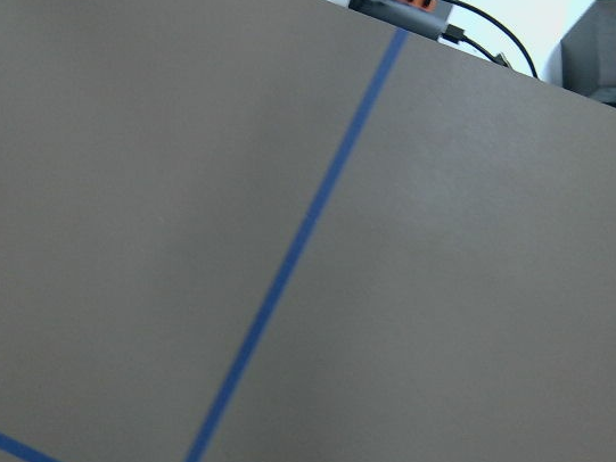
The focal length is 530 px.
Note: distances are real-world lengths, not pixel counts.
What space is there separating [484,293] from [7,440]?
0.35 m

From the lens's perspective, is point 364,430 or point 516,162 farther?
point 516,162

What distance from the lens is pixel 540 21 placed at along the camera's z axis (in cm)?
49.6

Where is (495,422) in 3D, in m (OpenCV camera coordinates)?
(0.129, 0.132, 0.359)

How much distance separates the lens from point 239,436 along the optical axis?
36.3cm

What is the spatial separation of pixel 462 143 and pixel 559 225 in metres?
0.09

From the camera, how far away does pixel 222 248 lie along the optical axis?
1.253 ft

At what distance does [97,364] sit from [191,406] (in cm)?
7.4

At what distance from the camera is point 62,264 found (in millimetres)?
383

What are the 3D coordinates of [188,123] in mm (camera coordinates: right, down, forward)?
(-90, -81, 396)

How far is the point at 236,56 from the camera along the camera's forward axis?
0.40 metres

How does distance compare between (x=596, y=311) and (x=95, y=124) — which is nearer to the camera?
(x=596, y=311)

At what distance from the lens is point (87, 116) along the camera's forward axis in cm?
39.9

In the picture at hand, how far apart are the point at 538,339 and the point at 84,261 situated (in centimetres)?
32.8

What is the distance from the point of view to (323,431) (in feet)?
1.19

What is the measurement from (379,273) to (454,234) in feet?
0.20

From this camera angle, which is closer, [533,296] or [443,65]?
[533,296]

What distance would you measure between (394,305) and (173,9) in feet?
0.93

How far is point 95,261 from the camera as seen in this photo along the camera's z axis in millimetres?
383

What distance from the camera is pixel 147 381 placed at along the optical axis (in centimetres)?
37.0

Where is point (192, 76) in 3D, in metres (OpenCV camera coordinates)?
(-0.088, -0.118, 0.402)
